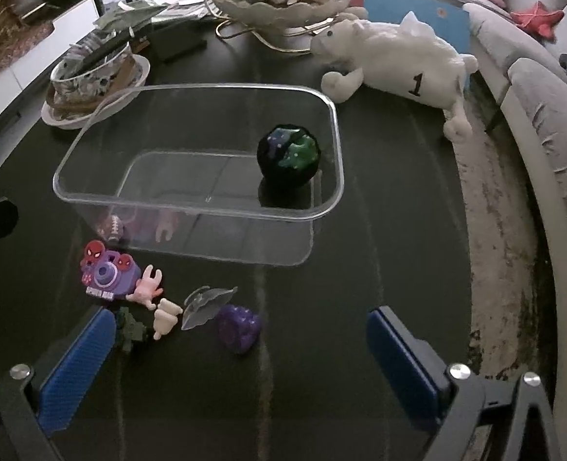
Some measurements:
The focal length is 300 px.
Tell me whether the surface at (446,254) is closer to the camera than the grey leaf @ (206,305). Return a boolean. false
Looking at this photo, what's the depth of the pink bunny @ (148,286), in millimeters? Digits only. 244
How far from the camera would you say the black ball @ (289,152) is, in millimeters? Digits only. 270
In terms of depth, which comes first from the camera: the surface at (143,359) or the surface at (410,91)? surface at (143,359)
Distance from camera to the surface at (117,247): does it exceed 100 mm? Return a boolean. true
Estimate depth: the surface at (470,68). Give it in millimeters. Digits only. 375
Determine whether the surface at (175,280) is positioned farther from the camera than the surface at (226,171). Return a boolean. false
